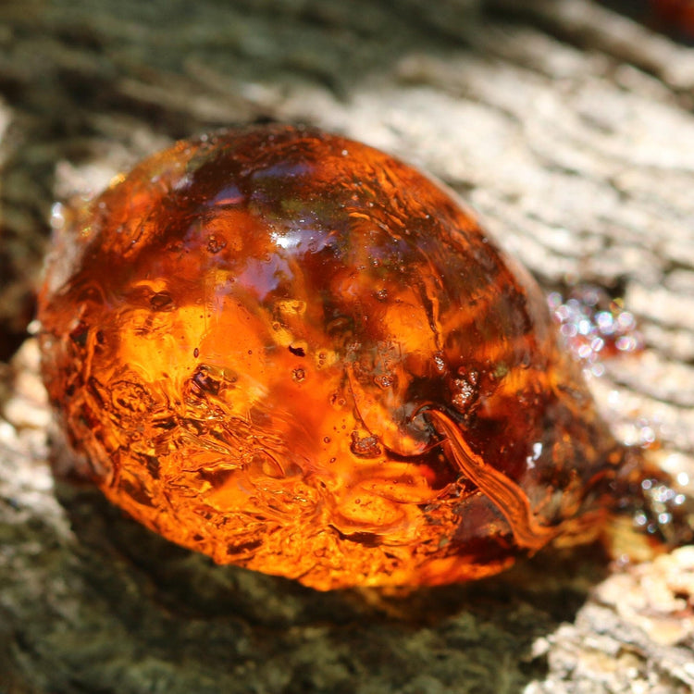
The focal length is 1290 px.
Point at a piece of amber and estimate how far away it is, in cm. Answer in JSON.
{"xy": [317, 366], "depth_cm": 6.8}
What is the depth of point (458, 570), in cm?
7.5
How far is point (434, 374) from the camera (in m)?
0.069
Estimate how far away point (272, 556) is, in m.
0.072
